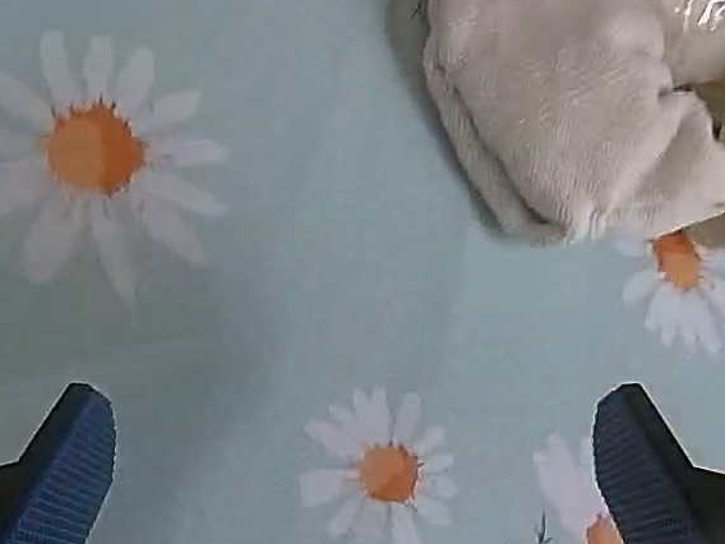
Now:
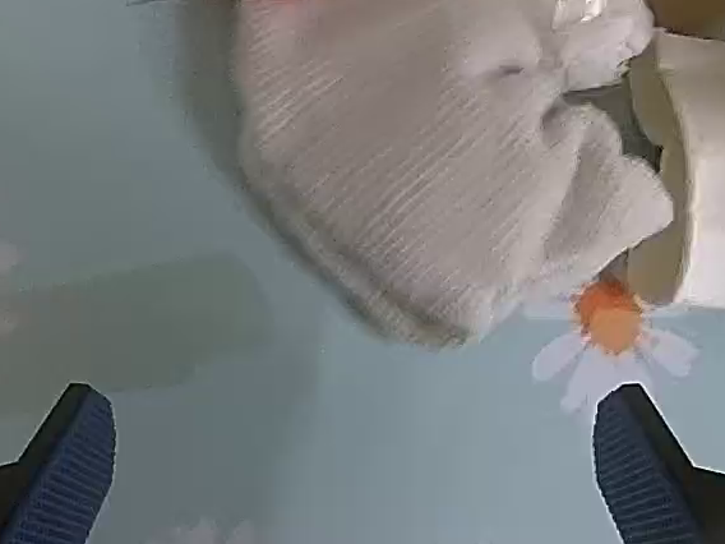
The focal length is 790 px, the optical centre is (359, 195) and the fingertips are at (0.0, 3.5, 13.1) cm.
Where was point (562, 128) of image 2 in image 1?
[671, 101]
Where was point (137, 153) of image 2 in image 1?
[330, 79]
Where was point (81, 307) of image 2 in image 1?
[279, 200]
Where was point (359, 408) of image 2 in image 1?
[497, 304]
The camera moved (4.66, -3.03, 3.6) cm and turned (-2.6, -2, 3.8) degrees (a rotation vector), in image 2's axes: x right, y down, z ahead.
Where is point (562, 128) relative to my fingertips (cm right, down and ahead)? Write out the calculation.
Same point in image 1: (671, 101)
Lens distortion: too large to triangulate
Estimated depth ≈ 16.6 cm
Right of the camera ≈ 4.4 cm
Down from the camera ≈ -1.5 cm
From the fingertips = (right, down, depth) − fingertips = (4.4, -1.5, 16.6) − (0.0, 3.5, 13.1) = (4.4, -5.0, 3.5) cm
Between the fingers? no
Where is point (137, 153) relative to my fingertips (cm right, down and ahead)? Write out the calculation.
Same point in image 1: (330, 79)
Lens distortion: small
Without the rotation = (330, 79) rotated by (2.6, 2, -3.8) degrees = (349, 44)
Shift in x = 349 − 137 = 212 px
Pixels from centre = 349 − 359 = -10 px
Depth = (focal length × move right − pixels from centre × move ahead) / shift = (790 × 4.66 − (-10) × 3.6) / 212 = (3681.4 − (-36)) / 212 = 3717.4 / 212 = 17.5 cm
Right of the camera ≈ -5.1 cm
Down from the camera ≈ -1.0 cm
From the fingertips = (right, down, depth) − fingertips = (-5.1, -1.0, 17.5) − (0.0, 3.5, 13.1) = (-5.1, -4.5, 4.4) cm
Between the fingers? no
